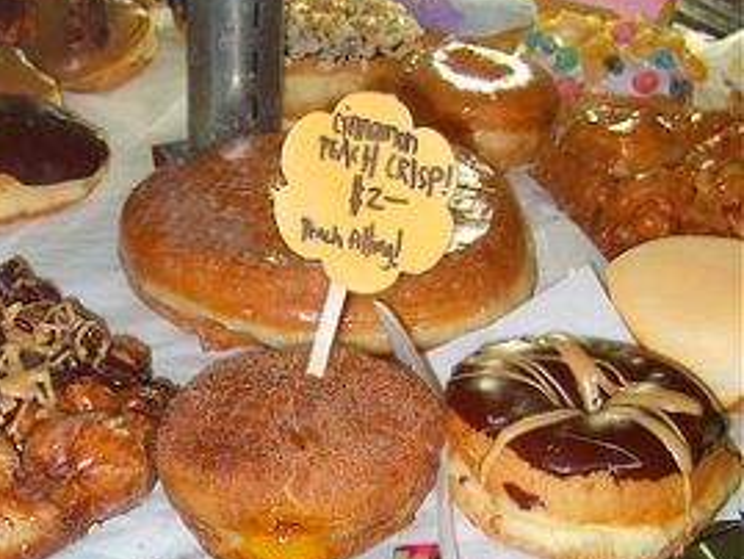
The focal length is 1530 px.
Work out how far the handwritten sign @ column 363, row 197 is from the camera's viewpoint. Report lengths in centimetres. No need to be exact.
67
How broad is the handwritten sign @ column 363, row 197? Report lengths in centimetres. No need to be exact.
7
